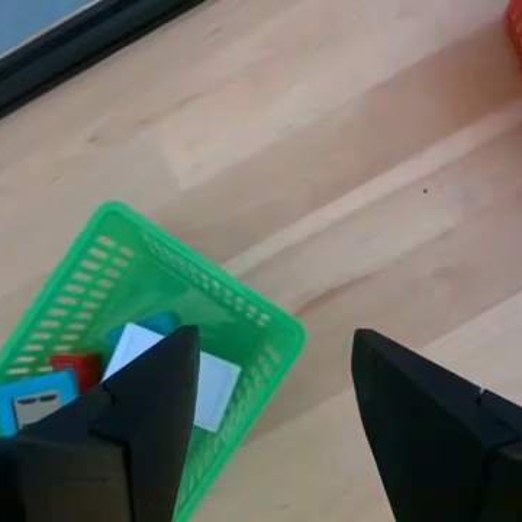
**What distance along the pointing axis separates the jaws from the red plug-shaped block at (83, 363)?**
4.3 inches.

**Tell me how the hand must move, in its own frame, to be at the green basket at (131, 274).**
Left: 2.6 inches, down: 1.6 inches and forward: 6.0 inches.

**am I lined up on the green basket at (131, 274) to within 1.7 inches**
No.

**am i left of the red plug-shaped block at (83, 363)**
No.

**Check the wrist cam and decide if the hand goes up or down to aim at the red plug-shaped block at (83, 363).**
Down.

